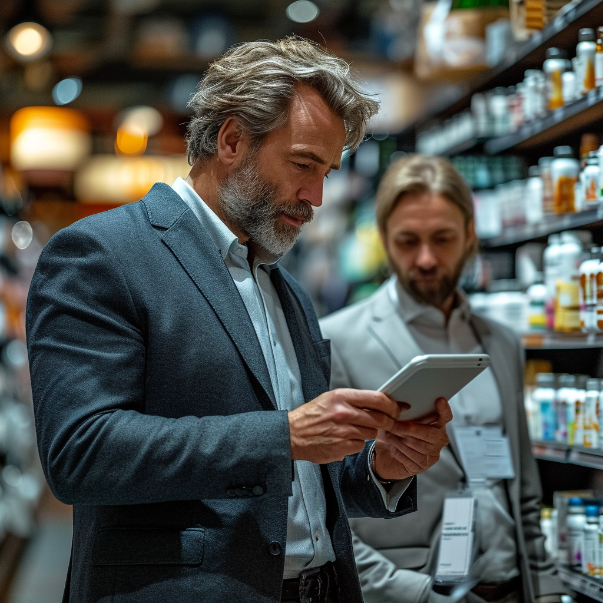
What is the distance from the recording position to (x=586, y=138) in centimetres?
267

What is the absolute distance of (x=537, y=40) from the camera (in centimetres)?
304

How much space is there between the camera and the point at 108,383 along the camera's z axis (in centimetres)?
158

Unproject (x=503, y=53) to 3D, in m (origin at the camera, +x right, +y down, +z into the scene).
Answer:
(0.86, -1.05, 3.53)

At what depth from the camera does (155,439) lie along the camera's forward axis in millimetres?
1540

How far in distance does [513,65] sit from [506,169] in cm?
50

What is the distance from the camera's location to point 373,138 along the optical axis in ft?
15.0

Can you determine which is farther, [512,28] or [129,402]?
[512,28]

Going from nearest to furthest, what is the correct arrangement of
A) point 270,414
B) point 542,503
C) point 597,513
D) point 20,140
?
point 270,414 → point 597,513 → point 542,503 → point 20,140

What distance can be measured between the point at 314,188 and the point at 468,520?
111 cm

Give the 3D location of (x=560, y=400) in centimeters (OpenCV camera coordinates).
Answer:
(90, 35, 289)

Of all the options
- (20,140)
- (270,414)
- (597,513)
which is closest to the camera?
(270,414)

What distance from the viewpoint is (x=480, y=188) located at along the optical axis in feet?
12.5

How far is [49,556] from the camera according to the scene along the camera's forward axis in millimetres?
6617

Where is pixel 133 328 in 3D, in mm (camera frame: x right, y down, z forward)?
(-335, 53, 1651)

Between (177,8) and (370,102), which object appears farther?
(177,8)

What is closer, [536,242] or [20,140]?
[536,242]

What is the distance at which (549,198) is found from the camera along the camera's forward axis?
295 centimetres

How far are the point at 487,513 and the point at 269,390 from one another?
3.71 ft

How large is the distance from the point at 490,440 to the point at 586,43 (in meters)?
1.29

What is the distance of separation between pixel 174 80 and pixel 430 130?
20.0 feet

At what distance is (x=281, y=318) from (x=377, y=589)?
2.92 ft

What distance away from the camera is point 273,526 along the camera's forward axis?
1.69m
